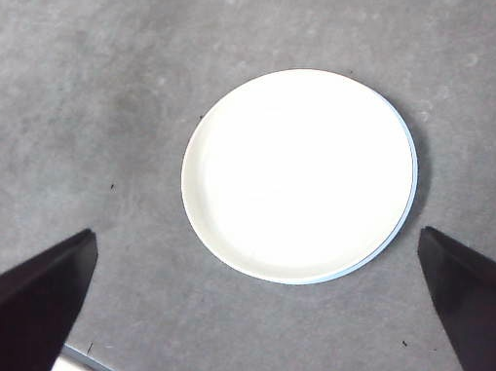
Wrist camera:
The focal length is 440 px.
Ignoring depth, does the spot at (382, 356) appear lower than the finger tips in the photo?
yes
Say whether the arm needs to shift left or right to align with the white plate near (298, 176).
right
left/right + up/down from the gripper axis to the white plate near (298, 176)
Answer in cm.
3.8 right; 11.1 down
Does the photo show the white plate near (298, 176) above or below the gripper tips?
above
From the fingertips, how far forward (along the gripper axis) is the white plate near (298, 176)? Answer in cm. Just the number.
26.3
